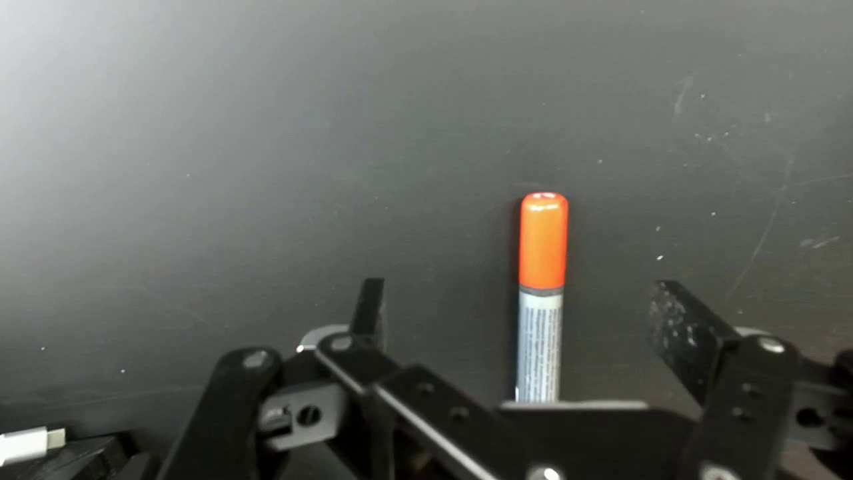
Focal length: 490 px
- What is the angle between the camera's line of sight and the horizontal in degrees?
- Roughly 75 degrees
